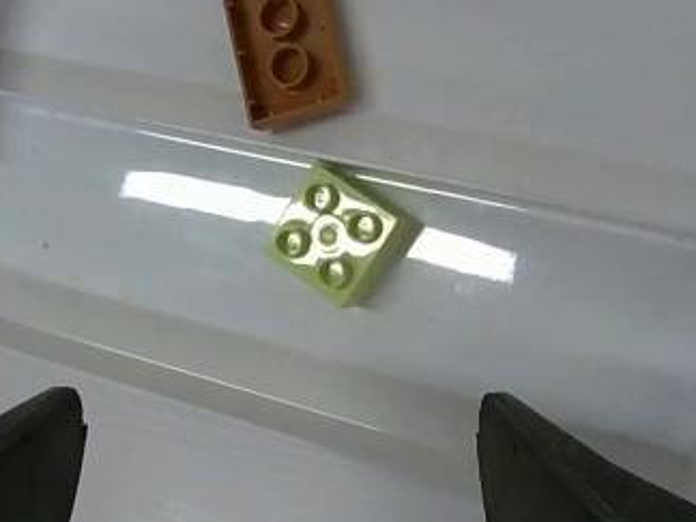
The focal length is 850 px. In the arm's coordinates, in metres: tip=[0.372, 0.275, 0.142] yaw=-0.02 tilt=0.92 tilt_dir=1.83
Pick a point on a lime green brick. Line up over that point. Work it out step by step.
Lime green brick: at (340, 239)
Spot straight below the gripper: (423, 366)
Offset right in the image ≈ -0.021 m
Offset up in the image ≈ 0.038 m
Image right, in the arm's axes = (cos(yaw), sin(yaw)) = (cos(-0.02), sin(-0.02)) = (1.000, -0.020)
Image up, in the arm's axes = (-sin(yaw), cos(yaw)) = (0.020, 1.000)
Move = offset right × image right + offset up × image up = -0.021 × (1.000, -0.020) + 0.038 × (0.020, 1.000) = (-0.020, 0.038) m
New position = tip + move = (0.372, 0.275) + (-0.020, 0.038) = (0.352, 0.313) m
Distance to move = √((-0.020)² + 0.038²) = 0.043 m
Lined up before moving (within 0.02 m)? 0.043 ≥ 0.02, so no
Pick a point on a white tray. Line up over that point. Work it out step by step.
White tray: at (593, 31)
Spot straight below the gripper: (423, 366)
Offset right in the image ≈ 0.050 m
Offset up in the image ≈ 0.097 m
Image right, in the arm's axes = (cos(yaw), sin(yaw)) = (cos(-0.02), sin(-0.02)) = (1.000, -0.020)
Image up, in the arm's axes = (-sin(yaw), cos(yaw)) = (0.020, 1.000)
Move = offset right × image right + offset up × image up = 0.050 × (1.000, -0.020) + 0.097 × (0.020, 1.000) = (0.052, 0.096) m
New position = tip + move = (0.372, 0.275) + (0.052, 0.096) = (0.424, 0.371) m
Distance to move = √(0.052² + 0.096²) = 0.109 m
Lined up before moving (within 0.02 m)? 0.109 ≥ 0.02, so no
